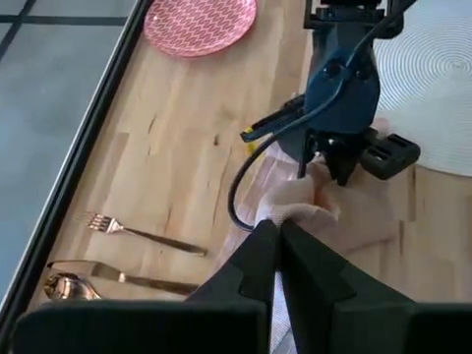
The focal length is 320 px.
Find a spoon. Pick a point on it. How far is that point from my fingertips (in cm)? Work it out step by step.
Where the fingertips would meet: at (275, 235), depth ≈ 11.0 cm
Spoon: at (78, 286), depth ≈ 42.6 cm
Ahead = object depth − fingertip depth = 42.6 − 11.0 = 31.6 cm
Right of the fingertips ≈ -23.7 cm
Down from the fingertips ≈ 12.4 cm
Distance = √(ahead² + right² + down²) = √(31.6² + (-23.7)² + 12.4²) = 41.4 cm
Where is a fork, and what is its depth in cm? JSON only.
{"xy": [141, 234], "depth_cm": 44.9}
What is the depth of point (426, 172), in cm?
43.4
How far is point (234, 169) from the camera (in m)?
0.473
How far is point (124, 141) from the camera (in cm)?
51.7
